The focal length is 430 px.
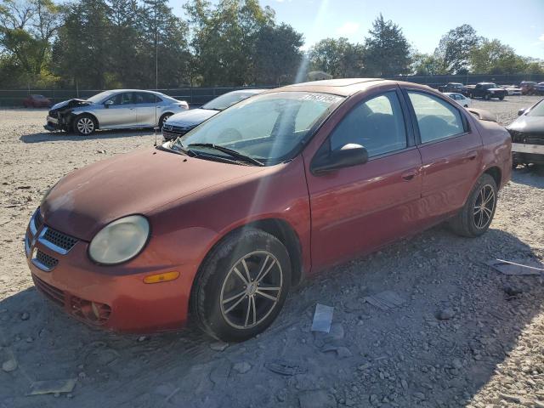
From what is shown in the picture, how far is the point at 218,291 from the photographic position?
2.60 meters

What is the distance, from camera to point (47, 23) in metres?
52.7

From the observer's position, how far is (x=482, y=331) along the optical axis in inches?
119

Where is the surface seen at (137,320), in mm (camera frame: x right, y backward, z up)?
(-760, -2447, -655)

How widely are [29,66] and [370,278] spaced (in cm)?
5517

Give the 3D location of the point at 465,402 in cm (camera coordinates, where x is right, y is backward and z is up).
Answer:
(106, -238, -109)

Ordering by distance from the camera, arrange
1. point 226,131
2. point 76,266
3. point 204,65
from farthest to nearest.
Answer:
point 204,65
point 226,131
point 76,266

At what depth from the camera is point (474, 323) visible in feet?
10.3

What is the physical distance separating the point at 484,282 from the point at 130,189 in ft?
9.88

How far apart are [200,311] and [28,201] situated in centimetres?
432

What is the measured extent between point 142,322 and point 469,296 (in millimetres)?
2561

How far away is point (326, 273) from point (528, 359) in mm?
1610

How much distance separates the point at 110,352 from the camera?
2754 mm

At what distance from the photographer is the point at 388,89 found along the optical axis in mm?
3740

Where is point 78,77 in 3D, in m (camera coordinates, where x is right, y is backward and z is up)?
(-19.39, -43.50, 12.66)

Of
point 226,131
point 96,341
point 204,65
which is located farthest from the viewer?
point 204,65

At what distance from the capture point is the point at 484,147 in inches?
175

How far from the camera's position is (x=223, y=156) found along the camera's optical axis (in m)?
3.21

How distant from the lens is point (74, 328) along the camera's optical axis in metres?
2.98

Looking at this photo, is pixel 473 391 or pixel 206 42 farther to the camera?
pixel 206 42

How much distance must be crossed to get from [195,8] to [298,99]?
188 ft

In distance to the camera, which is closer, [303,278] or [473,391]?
[473,391]

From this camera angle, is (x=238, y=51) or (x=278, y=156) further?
(x=238, y=51)
